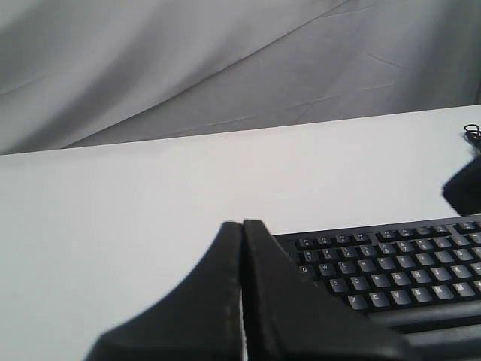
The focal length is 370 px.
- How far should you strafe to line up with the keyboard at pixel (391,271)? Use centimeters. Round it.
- right: 14 cm
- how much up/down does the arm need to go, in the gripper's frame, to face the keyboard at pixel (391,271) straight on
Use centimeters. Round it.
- down: 14 cm
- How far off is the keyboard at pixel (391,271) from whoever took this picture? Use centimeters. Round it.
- 34 cm
